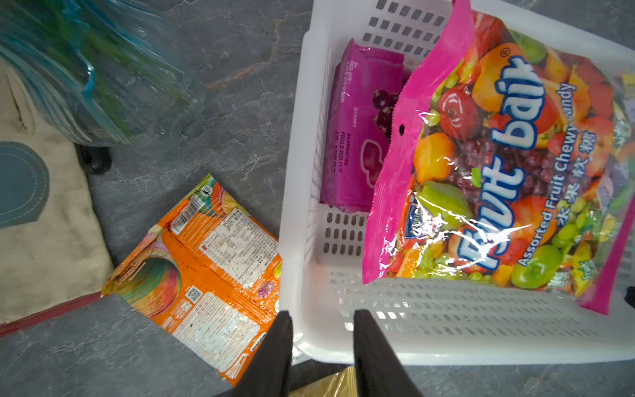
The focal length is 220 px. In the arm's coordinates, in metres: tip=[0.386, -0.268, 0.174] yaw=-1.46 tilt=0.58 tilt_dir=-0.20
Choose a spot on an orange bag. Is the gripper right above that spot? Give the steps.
Orange bag: pixel (206, 275)
Going straight down, the gripper lands at: (304, 284)
Error right in the image ≈ -0.081 m
Error up in the image ≈ -0.010 m (as if seen from straight overhead; perspective puts the point's pixel above the landing spot)
Image right, in the arm's axes = (cos(yaw), sin(yaw)) = (cos(-1.46), sin(-1.46)) = (0.111, -0.994)
Image up, in the arm's axes = (-sin(yaw), cos(yaw)) = (0.994, 0.111)
Move = error right * image right + error up * image up = -0.081 * (0.111, -0.994) + (-0.010) * (0.994, 0.111) = (-0.019, 0.079) m
Target = tip + move = (0.386, -0.268) + (-0.019, 0.079) = (0.367, -0.189) m
Length of the move = sqrt((-0.019)^2 + 0.079^2) = 0.081 m
Lined up (within 0.02 m)? 0.081 >= 0.02, so no
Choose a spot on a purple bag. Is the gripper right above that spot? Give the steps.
Purple bag: pixel (357, 120)
Going straight down, the gripper lands at: (304, 284)
Error right in the image ≈ 0.047 m
Error up in the image ≈ 0.117 m
Image right, in the arm's axes = (cos(yaw), sin(yaw)) = (cos(-1.46), sin(-1.46)) = (0.111, -0.994)
Image up, in the arm's axes = (-sin(yaw), cos(yaw)) = (0.994, 0.111)
Move = error right * image right + error up * image up = 0.047 * (0.111, -0.994) + 0.117 * (0.994, 0.111) = (0.122, -0.034) m
Target = tip + move = (0.386, -0.268) + (0.122, -0.034) = (0.508, -0.302) m
Length of the move = sqrt(0.122^2 + (-0.034)^2) = 0.127 m
Lined up (within 0.02 m)? 0.127 >= 0.02, so no
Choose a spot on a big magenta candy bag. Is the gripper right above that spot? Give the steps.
Big magenta candy bag: pixel (498, 154)
Going straight down, the gripper lands at: (304, 284)
Error right in the image ≈ 0.136 m
Error up in the image ≈ 0.082 m
Image right, in the arm's axes = (cos(yaw), sin(yaw)) = (cos(-1.46), sin(-1.46)) = (0.111, -0.994)
Image up, in the arm's axes = (-sin(yaw), cos(yaw)) = (0.994, 0.111)
Move = error right * image right + error up * image up = 0.136 * (0.111, -0.994) + 0.082 * (0.994, 0.111) = (0.097, -0.126) m
Target = tip + move = (0.386, -0.268) + (0.097, -0.126) = (0.483, -0.394) m
Length of the move = sqrt(0.097^2 + (-0.126)^2) = 0.159 m
Lined up (within 0.02 m)? 0.159 >= 0.02, so no
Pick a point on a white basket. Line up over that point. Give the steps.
White basket: pixel (295, 137)
Going straight down, the gripper lands at: (304, 284)
Error right in the image ≈ -0.008 m
Error up in the image ≈ 0.089 m
Image right, in the arm's axes = (cos(yaw), sin(yaw)) = (cos(-1.46), sin(-1.46)) = (0.111, -0.994)
Image up, in the arm's axes = (-sin(yaw), cos(yaw)) = (0.994, 0.111)
Move = error right * image right + error up * image up = -0.008 * (0.111, -0.994) + 0.089 * (0.994, 0.111) = (0.088, 0.018) m
Target = tip + move = (0.386, -0.268) + (0.088, 0.018) = (0.474, -0.250) m
Length of the move = sqrt(0.088^2 + 0.018^2) = 0.090 m
Lined up to begin with (within 0.02 m)? 0.090 >= 0.02, so no
